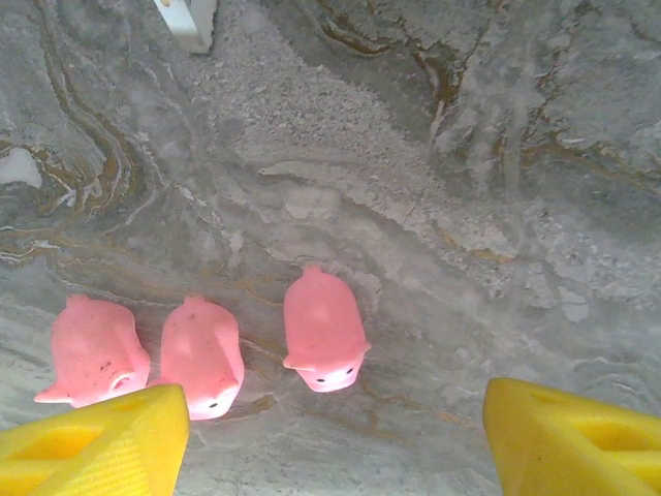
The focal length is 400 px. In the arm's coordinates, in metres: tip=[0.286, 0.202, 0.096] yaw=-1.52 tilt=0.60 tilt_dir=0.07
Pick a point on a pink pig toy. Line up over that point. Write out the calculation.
Pink pig toy: at (326, 343)
Spot straight below the gripper: (337, 369)
Gap right in the image ≈ -0.004 m
Gap up in the image ≈ 0.009 m
Image right, in the arm's axes = (cos(yaw), sin(yaw)) = (cos(-1.52), sin(-1.52)) = (0.051, -0.999)
Image up, in the arm's axes = (-sin(yaw), cos(yaw)) = (0.999, 0.051)
Move = gap right × image right + gap up × image up = -0.004 × (0.051, -0.999) + 0.009 × (0.999, 0.051) = (0.009, 0.004) m
New position = tip + move = (0.286, 0.202) + (0.009, 0.004) = (0.295, 0.206) m
Distance to move = √(0.009² + 0.004²) = 0.010 m
Lined up before moving (within 0.02 m)? 0.010 < 0.02, so yes
